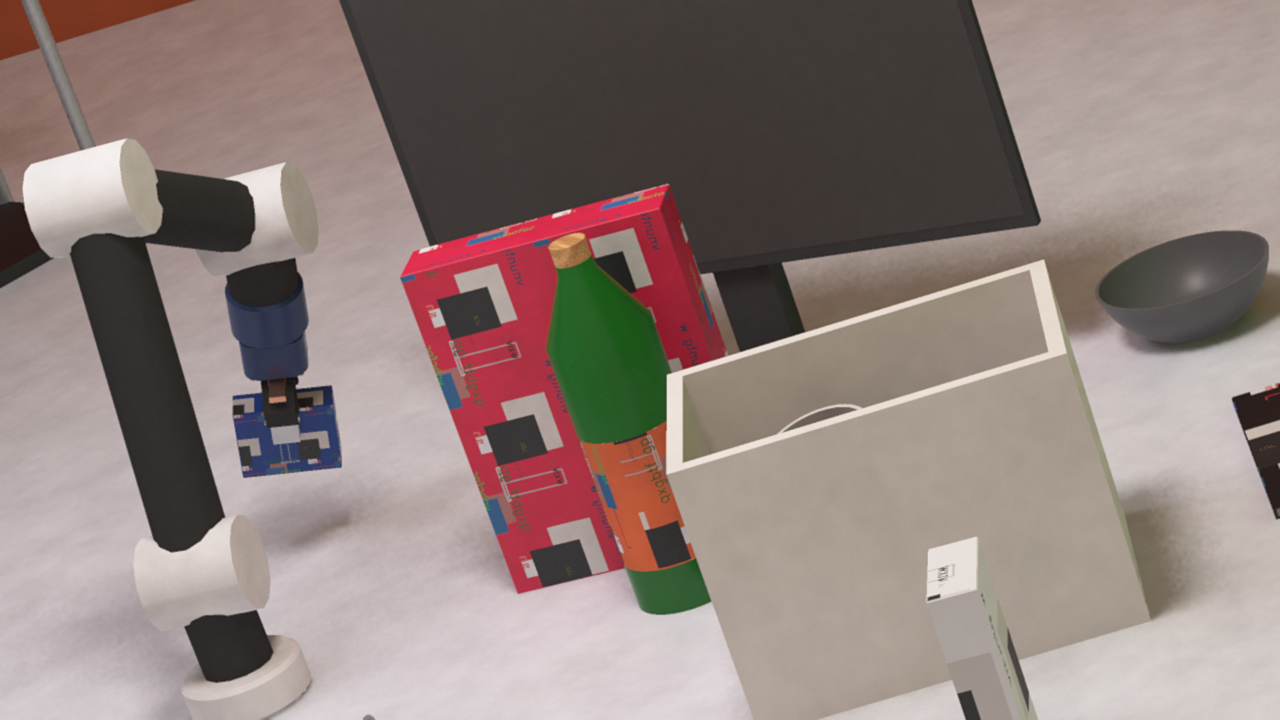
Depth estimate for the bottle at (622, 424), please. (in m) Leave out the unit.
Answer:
3.37
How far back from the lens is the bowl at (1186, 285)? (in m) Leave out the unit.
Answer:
3.67
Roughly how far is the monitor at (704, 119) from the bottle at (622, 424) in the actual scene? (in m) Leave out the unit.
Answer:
0.40
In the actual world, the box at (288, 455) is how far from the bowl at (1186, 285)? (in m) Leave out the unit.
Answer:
0.80
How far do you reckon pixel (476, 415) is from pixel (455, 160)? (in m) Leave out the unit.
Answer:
0.36
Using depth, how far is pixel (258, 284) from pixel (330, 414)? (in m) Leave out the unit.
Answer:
0.17
